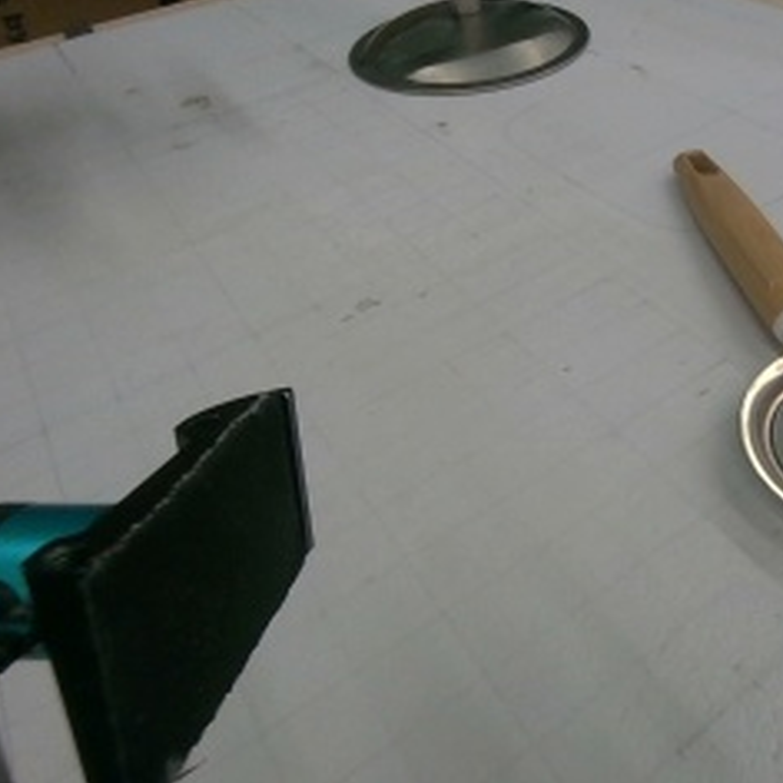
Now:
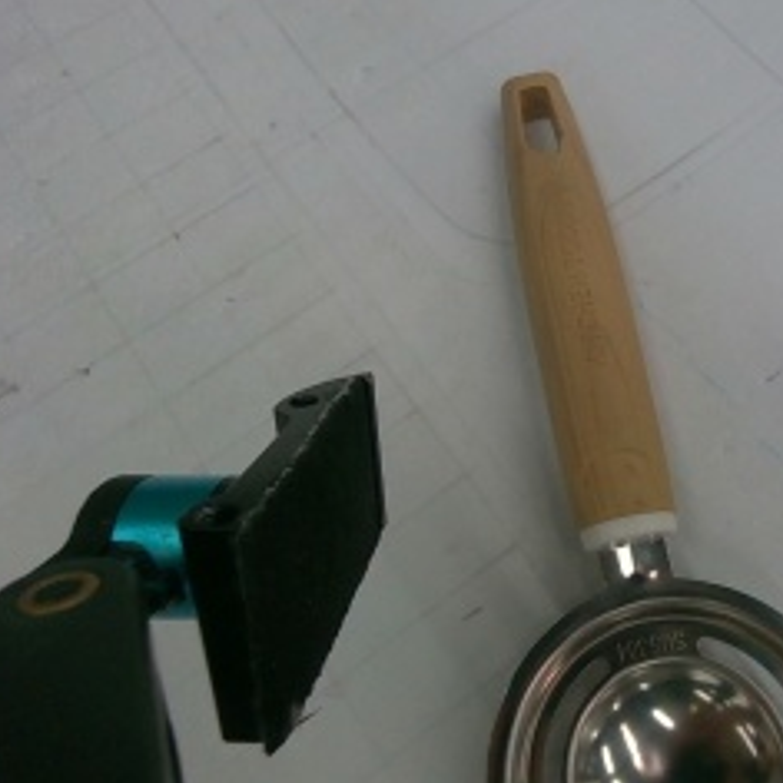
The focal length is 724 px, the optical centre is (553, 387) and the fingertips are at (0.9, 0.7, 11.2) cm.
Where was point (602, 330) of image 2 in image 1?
[767, 231]
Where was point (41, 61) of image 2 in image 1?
[383, 172]
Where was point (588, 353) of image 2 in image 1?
[762, 240]
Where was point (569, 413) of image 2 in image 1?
[753, 270]
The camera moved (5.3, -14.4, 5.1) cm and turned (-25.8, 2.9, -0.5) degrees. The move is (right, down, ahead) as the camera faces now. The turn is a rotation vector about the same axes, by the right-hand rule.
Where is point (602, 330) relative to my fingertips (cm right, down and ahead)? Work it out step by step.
In image 1: (767, 231)
Lens distortion: small
With the camera's turn undone = (767, 231) rotated by (25.8, -2.9, 0.5) degrees = (776, -169)
Parallax in y = -169 − 330 = -499 px
Pixels from centre = -169 − 387 = -556 px
Depth = (focal length × move down − pixels from centre × move ahead) / parallax = (724 × (-14.4) − (-556) × 5.1) / (-499) = (-10425.6 − (-2835.6)) / (-499) = -7590 / (-499) = 15.2 cm
Right of the camera = (x − centre x) × depth / focal length = (602 − 553) × 15.2 / 724 = 1.0 cm
Down from the camera = (y − centre y) × depth / focal length = (330 − 387) × 15.2 / 724 = -1.2 cm
Offset = (right, down, depth) − fingertips = (1.0, -1.2, 15.2) − (0.9, 0.7, 11.2) = (0.1, -1.9, 4.0) cm
If I closed now, would that point be between the fingertips? no
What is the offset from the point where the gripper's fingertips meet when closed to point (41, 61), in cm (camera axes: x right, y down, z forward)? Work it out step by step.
In image 1: (383, 172)
Lens distortion: small
With the camera's turn undone = (383, 172) rotated by (25.8, -2.9, 0.5) degrees = (290, -283)
Parallax in y = -283 − 61 = -344 px
Pixels from centre = -283 − 387 = -670 px
Depth = (focal length × move down − pixels from centre × move ahead) / parallax = (724 × (-14.4) − (-670) × 5.1) / (-344) = (-10425.6 − (-3417)) / (-344) = -7008.6 / (-344) = 20.4 cm
Right of the camera ≈ -14.6 cm
Down from the camera ≈ -9.3 cm
Offset = (right, down, depth) − fingertips = (-14.6, -9.3, 20.4) − (0.9, 0.7, 11.2) = (-15.5, -10.0, 9.2) cm
If I closed now, would that point be between the fingertips? no
